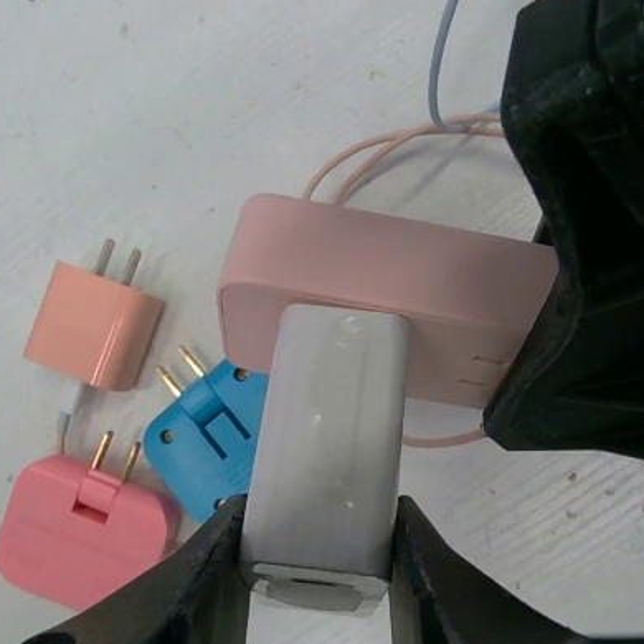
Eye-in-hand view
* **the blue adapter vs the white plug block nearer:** white plug block
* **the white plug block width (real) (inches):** 1.1
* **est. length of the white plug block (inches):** 2.4
